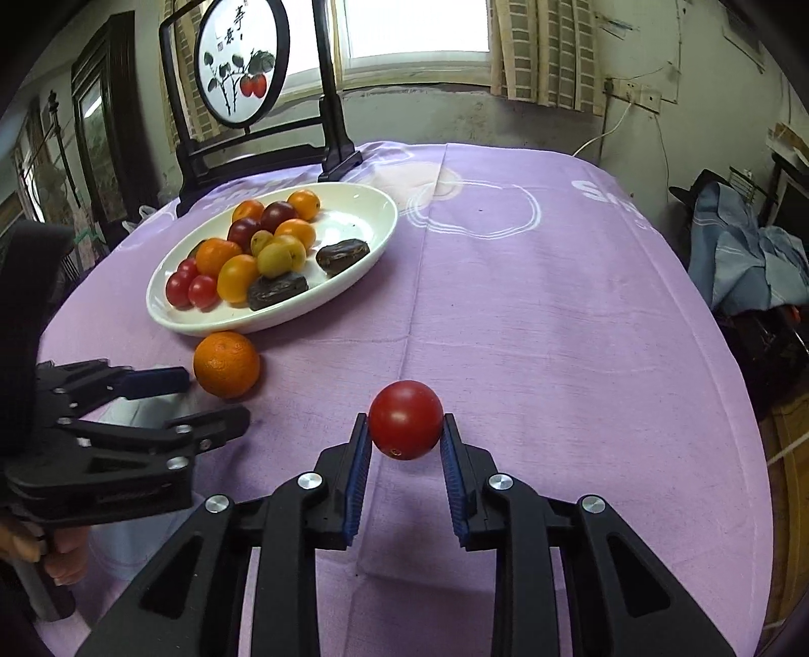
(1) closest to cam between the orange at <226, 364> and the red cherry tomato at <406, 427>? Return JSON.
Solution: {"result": "red cherry tomato"}
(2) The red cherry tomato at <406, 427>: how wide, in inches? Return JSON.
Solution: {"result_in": 1.1}
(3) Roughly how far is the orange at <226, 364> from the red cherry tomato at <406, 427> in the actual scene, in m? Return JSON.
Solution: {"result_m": 0.117}
